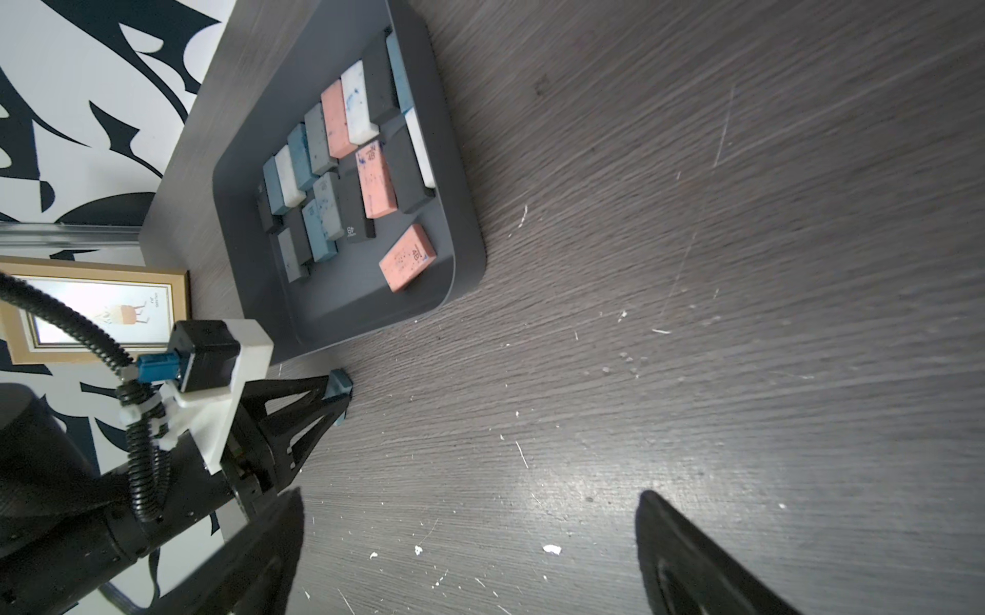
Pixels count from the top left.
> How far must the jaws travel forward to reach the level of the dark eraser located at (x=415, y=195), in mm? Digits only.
172
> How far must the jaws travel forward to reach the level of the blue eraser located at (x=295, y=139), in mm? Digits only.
264
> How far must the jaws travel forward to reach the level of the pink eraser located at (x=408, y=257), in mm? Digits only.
166
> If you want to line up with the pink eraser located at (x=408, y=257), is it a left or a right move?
left
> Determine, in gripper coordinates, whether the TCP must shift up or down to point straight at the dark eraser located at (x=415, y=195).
up
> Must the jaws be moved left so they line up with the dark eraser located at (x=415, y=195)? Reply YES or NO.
YES
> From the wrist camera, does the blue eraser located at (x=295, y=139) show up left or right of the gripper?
left
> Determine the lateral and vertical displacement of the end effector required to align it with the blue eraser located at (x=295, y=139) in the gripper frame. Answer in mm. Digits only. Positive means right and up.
-159, 77
